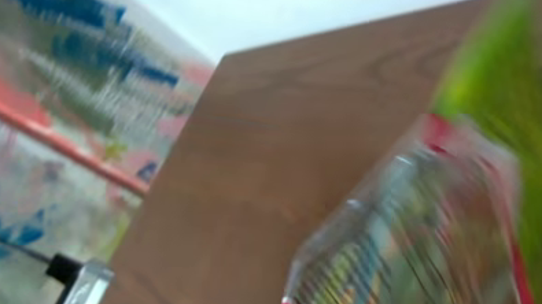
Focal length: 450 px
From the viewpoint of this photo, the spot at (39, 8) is 42.4 inches away.
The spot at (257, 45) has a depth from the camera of 41.3 inches.
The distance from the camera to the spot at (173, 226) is 33.1 inches.
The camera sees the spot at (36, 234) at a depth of 43.9 inches.
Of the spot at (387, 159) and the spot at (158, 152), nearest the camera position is the spot at (387, 159).
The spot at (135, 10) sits 47.1 inches from the camera.
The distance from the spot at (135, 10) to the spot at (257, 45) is 14.9 inches.
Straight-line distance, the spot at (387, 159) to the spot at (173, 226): 18.2 inches.
